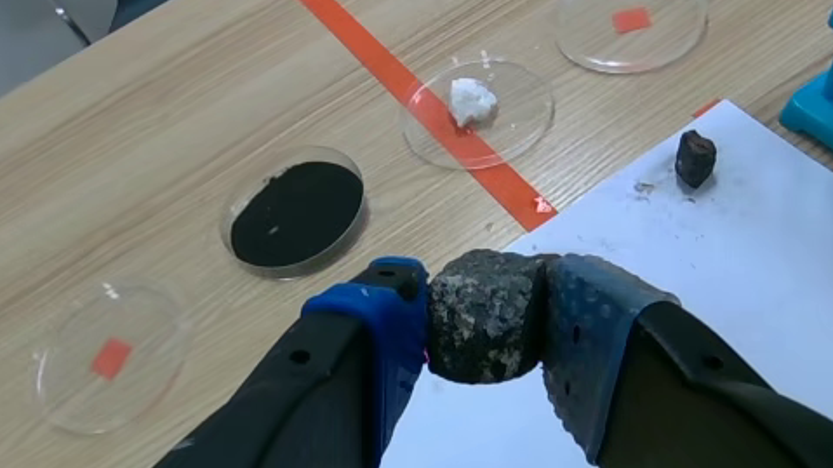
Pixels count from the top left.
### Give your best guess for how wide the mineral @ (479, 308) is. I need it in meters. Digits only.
0.024

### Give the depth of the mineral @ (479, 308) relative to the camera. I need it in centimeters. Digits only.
13.5

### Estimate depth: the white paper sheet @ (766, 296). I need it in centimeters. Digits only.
31.2

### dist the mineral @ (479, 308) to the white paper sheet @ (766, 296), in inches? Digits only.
9.0

